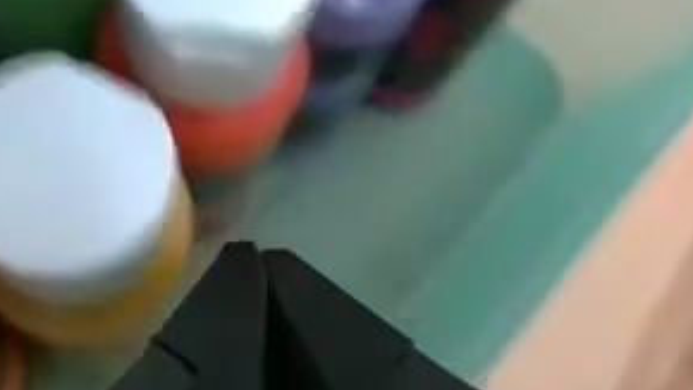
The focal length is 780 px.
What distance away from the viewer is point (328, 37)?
137 millimetres

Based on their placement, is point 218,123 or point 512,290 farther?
point 512,290

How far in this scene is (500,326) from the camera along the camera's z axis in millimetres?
211

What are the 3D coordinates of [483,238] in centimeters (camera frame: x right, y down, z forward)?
(3.4, 1.1, 21.6)

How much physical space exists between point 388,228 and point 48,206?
5.19 inches

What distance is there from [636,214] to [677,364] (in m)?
0.040

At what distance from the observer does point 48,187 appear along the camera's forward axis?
87mm

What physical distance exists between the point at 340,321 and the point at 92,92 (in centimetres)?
4.0

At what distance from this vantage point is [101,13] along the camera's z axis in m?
0.120

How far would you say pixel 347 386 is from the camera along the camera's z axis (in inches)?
2.78

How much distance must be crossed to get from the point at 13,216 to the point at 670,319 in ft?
0.615

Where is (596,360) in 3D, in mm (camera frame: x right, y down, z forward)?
(61, 42, 217)

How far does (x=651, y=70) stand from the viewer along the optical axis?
248mm

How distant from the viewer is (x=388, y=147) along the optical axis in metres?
0.216

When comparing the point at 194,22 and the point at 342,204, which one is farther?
the point at 342,204

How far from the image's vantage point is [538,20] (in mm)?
246

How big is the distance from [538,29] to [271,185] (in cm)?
9.8

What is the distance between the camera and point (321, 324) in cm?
8.3

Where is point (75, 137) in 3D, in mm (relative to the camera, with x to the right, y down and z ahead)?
(-32, -7, 89)

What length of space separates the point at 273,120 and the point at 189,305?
4.7 cm
